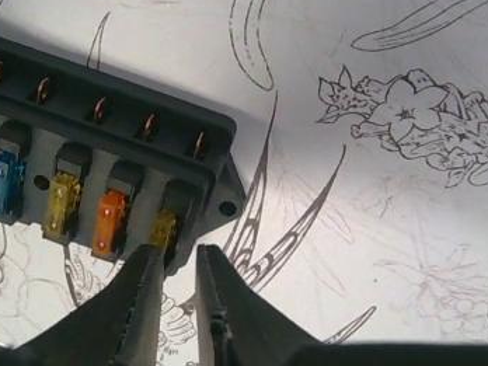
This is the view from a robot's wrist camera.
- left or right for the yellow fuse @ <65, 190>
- Left
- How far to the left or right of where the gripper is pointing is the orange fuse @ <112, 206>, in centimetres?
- 1.4 centimetres left
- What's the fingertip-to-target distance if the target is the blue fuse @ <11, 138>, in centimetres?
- 5.2 centimetres
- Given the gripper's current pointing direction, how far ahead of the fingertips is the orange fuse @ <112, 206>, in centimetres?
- 0.8 centimetres
